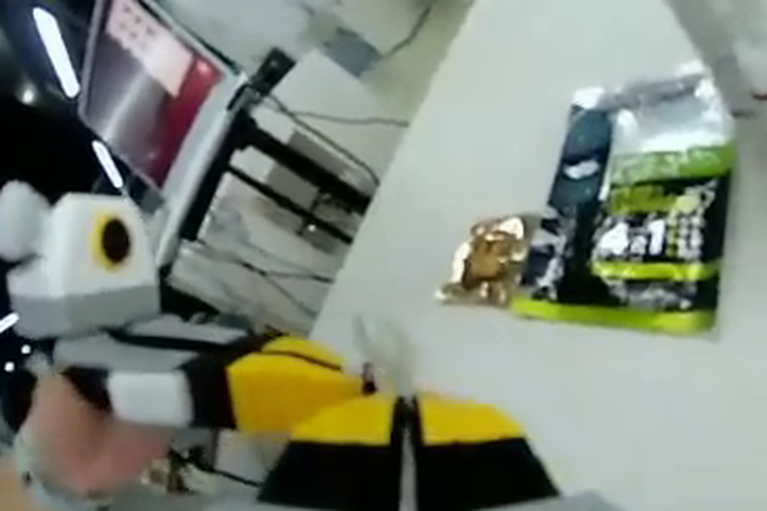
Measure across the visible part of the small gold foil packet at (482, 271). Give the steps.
True size ≈ 6.1 cm
Opposite edges: (471, 304), (503, 217)
Size in pixels = sqrt((503 - 471)^2 + (304 - 217)^2) = 93 px
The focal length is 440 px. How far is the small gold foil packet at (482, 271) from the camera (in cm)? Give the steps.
Distance from the camera = focal length * true size / size in pixels = 440 * 6.1 / 93 = 28.9 cm
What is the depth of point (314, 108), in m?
2.09
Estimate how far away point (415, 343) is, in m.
0.29
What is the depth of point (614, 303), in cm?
18.7
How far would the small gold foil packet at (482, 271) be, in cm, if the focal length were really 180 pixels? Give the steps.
Distance from the camera = focal length * true size / size in pixels = 180 * 6.1 / 93 = 11.8 cm
